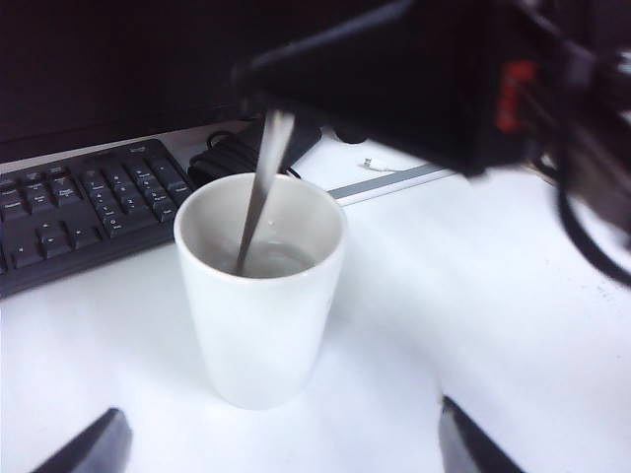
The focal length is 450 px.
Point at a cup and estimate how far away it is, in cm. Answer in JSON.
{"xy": [260, 286], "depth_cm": 18.3}
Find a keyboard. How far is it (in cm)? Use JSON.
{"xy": [90, 207], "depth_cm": 34.4}
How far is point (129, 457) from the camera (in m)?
0.243
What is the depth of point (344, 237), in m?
0.209
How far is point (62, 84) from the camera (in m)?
0.291
